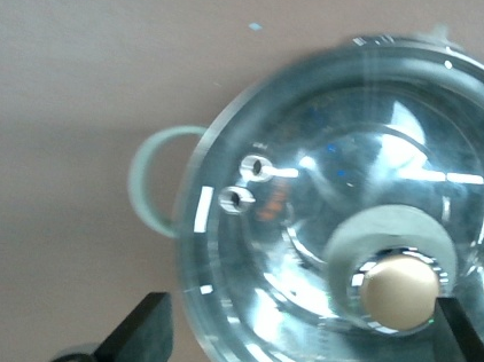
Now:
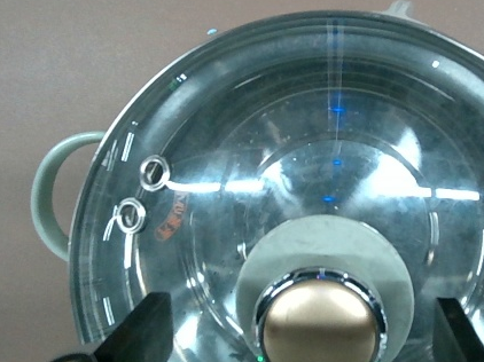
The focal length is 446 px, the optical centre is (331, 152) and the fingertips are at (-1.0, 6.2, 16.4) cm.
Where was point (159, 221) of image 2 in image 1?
[259, 205]
